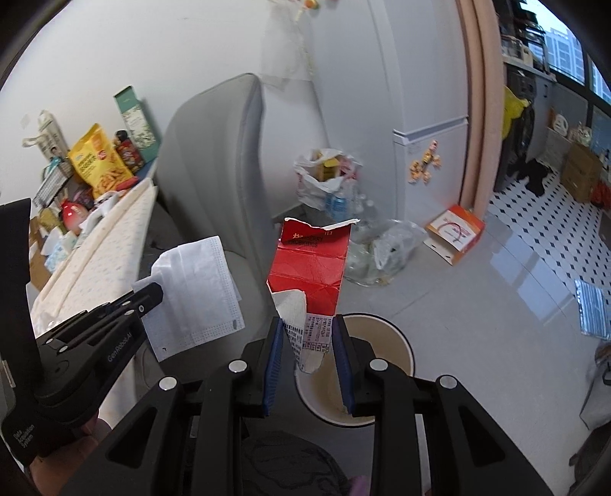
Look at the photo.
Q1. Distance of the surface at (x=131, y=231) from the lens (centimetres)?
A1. 36.0 cm.

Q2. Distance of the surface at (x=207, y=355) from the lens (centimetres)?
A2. 49.5 cm.

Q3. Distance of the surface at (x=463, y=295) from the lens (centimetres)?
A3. 84.0 cm.

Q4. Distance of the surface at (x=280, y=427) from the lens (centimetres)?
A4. 70.8 cm.

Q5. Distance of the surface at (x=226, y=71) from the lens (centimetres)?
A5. 70.1 cm.

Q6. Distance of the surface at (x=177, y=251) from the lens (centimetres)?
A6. 19.8 cm.

